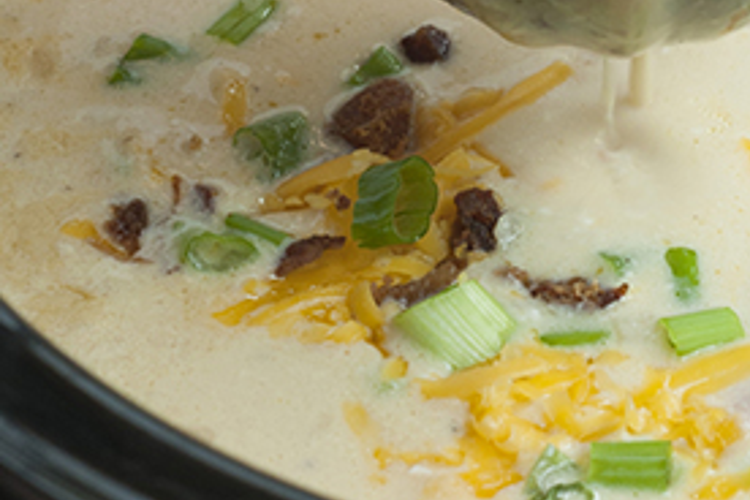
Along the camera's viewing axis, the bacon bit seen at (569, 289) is 43.7 centimeters out.
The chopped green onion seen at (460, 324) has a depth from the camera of 43.2 centimeters.
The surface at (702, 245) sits 44.9 centimeters from the camera.
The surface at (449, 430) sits 42.6 centimeters from the camera.
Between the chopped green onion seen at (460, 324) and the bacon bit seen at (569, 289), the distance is 1.6 centimeters.
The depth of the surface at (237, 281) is 44.4 centimeters.
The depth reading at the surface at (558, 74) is 47.2 centimeters.
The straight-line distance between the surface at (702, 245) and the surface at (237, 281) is 6.4 centimeters.
